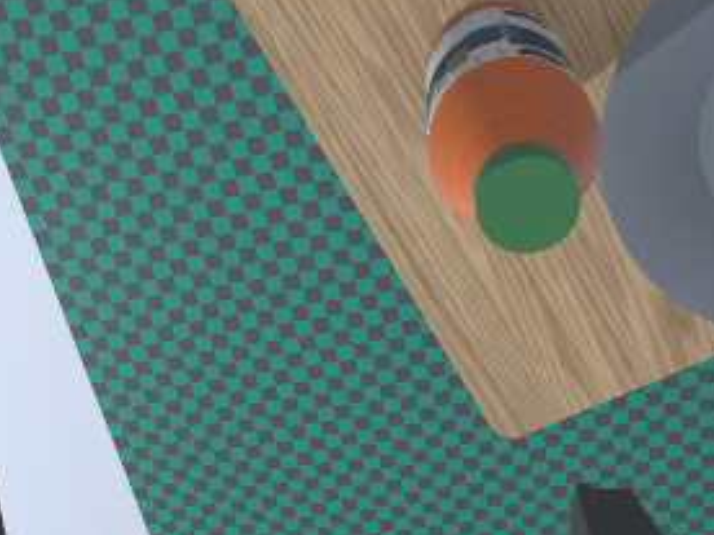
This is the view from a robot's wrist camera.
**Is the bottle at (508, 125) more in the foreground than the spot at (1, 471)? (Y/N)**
Y

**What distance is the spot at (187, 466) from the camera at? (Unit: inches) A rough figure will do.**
21 inches

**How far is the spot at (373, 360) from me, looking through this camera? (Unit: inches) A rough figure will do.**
19 inches

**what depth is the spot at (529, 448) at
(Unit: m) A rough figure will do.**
0.51 meters

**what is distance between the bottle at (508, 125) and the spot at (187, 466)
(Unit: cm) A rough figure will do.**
30 centimeters

